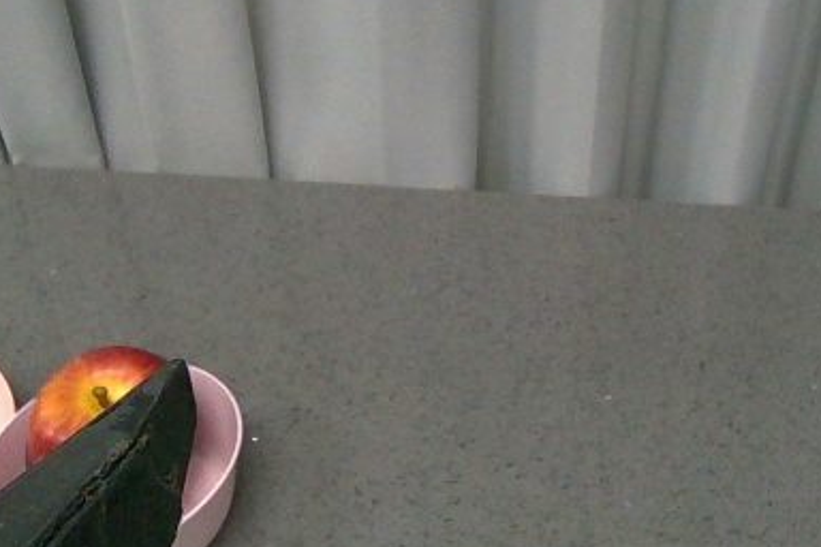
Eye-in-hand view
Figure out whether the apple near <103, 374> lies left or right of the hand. left
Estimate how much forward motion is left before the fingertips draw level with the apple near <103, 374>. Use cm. 21.3
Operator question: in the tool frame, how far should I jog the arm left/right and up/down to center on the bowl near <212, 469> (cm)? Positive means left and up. [13.0, -25.8]
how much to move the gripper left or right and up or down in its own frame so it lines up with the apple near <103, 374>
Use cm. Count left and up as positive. [16.9, -19.3]
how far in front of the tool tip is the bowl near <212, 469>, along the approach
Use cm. 21.7
